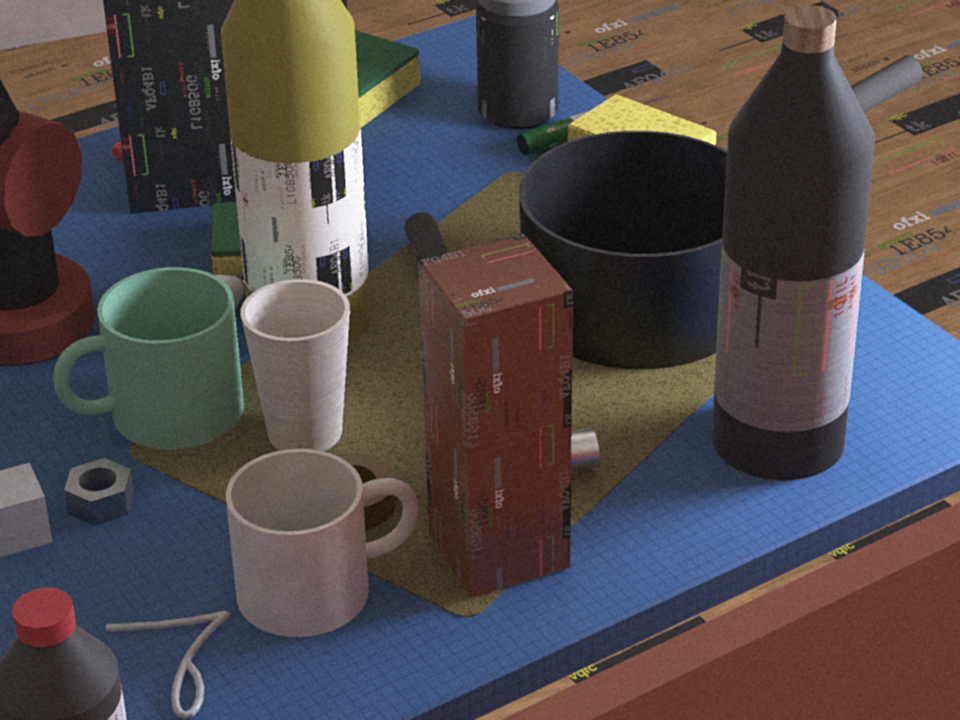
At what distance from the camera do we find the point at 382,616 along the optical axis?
134.2cm

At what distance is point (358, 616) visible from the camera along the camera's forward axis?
1.343 m

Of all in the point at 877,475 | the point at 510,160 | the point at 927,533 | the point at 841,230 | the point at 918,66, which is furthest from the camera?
the point at 510,160

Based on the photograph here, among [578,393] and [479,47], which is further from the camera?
[479,47]

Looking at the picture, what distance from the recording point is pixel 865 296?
1613mm

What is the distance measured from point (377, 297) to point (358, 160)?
0.466 feet

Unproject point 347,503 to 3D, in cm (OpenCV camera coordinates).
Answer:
(-8.0, 8.7, 134.9)

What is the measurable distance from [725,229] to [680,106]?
2.384m

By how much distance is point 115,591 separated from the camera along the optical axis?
1.365 metres

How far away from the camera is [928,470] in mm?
1448

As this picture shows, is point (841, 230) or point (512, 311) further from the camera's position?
point (841, 230)

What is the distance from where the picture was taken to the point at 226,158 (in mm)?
1709

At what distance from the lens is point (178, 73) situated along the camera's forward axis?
1660mm

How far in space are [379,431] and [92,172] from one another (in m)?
0.424

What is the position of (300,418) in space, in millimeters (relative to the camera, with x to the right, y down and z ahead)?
(-117, 38, 1448)

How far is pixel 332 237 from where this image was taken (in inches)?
59.71

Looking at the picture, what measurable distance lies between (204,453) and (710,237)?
420 millimetres
